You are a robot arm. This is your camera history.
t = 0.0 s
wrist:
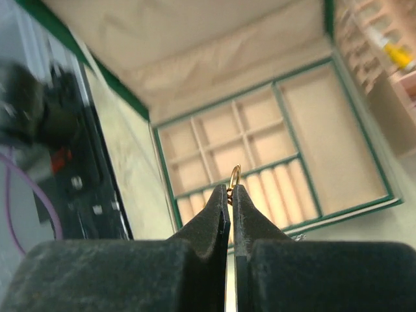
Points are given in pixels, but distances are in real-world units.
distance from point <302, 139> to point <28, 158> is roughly 41.6 centimeters
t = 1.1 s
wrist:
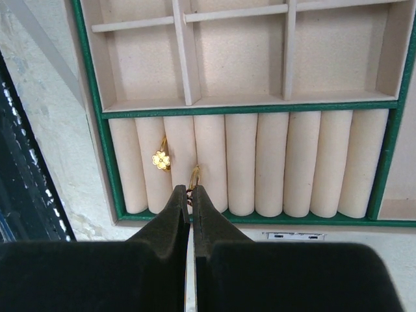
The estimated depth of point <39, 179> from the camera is 23.8 centimeters.
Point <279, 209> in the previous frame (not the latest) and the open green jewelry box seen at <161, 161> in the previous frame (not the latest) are 14.2 centimeters apart.
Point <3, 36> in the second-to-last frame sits 53.8 centimeters from the camera.
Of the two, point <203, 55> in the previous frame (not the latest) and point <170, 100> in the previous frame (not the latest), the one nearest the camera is point <203, 55> in the previous frame (not the latest).
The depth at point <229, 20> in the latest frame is 14.1 centimeters.
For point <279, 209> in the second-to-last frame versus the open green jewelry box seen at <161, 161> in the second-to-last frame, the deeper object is the open green jewelry box seen at <161, 161> in the second-to-last frame.
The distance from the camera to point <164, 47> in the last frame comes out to 15.0 centimeters.
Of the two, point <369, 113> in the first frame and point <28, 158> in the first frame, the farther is point <28, 158> in the first frame.
